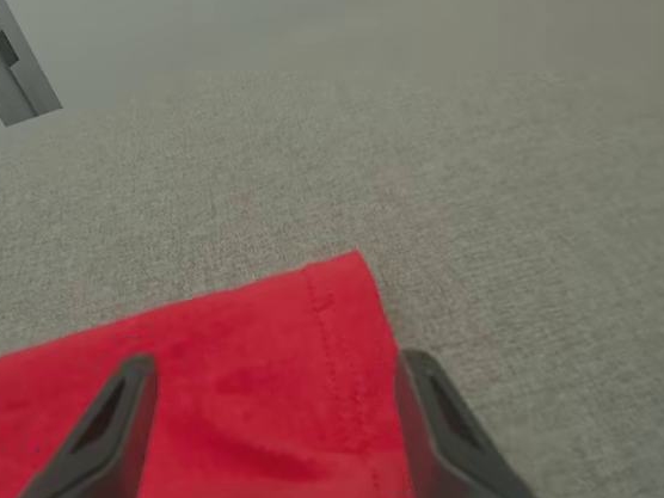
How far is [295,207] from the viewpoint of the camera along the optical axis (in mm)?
210

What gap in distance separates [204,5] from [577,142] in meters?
0.521

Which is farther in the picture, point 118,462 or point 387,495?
point 387,495

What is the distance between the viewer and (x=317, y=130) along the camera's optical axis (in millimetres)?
251

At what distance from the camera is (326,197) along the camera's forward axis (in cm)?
21.0

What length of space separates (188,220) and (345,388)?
0.358ft

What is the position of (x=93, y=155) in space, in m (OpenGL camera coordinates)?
(-0.116, 0.046, -0.284)

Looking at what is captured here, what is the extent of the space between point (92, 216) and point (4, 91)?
0.516 meters

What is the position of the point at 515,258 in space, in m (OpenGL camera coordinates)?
(0.051, -0.003, -0.174)

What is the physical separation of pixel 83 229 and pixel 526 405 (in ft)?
0.568

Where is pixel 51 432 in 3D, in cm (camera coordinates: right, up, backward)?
(-7.3, -4.8, -14.4)

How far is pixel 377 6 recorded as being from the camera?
37.5 cm

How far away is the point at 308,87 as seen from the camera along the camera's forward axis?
0.951 feet

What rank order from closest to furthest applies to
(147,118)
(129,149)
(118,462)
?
(118,462)
(129,149)
(147,118)

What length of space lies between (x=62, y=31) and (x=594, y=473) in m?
0.664

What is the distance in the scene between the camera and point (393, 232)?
0.191m

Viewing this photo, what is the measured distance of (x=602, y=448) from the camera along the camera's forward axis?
0.425 ft

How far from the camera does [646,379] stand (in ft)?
0.461

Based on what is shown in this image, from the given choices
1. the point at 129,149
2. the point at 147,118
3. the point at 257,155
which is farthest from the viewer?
the point at 147,118

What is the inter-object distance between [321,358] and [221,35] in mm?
584

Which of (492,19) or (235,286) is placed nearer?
(235,286)

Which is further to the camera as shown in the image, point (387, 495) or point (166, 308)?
point (166, 308)

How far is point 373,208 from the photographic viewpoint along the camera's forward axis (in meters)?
0.201
